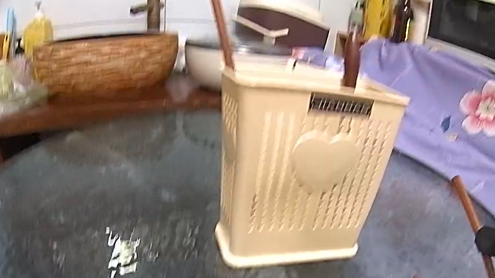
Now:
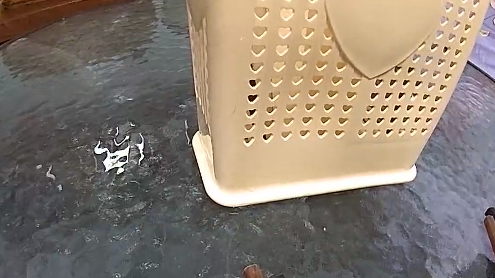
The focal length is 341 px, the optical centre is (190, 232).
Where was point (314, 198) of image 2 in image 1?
[288, 264]
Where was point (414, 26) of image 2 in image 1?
[341, 164]
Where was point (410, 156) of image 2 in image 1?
[350, 239]
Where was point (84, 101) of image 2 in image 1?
[140, 195]
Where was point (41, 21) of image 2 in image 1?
[87, 118]
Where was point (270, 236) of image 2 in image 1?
out of view
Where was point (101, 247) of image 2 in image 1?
out of view
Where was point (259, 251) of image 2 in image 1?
out of view
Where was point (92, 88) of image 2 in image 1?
[145, 187]
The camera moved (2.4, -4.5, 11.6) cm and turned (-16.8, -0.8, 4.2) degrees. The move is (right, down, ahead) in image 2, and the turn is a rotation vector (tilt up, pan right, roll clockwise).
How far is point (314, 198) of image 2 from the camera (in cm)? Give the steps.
Match in image 1: (288, 264)
Lens distortion: too large to triangulate
Depth by eye ≈ 17.1 cm
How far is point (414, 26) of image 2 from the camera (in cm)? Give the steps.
Match in image 1: (341, 164)
Lens distortion: too large to triangulate
Depth by eye ≈ 9.3 cm
